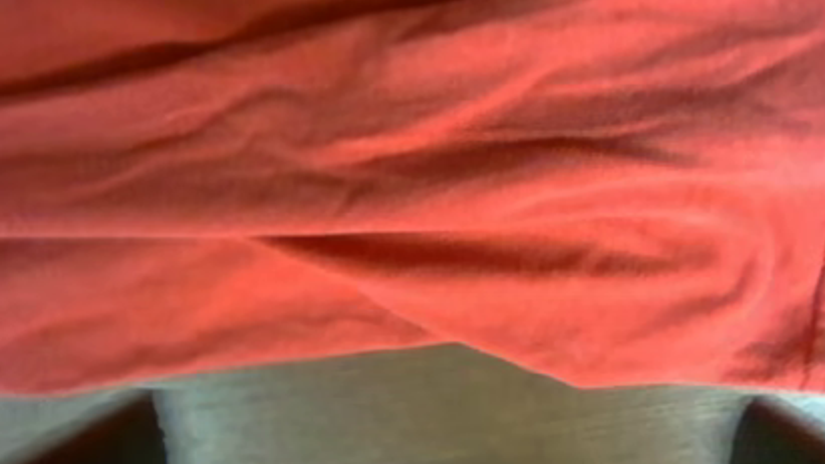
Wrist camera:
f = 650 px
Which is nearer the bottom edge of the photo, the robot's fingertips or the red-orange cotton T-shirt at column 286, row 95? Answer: The robot's fingertips are nearer the bottom of the photo than the red-orange cotton T-shirt at column 286, row 95.
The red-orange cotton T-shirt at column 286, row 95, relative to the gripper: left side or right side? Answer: Left, no doubt.
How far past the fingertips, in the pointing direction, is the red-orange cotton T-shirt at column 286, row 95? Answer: It's 0.112 meters.
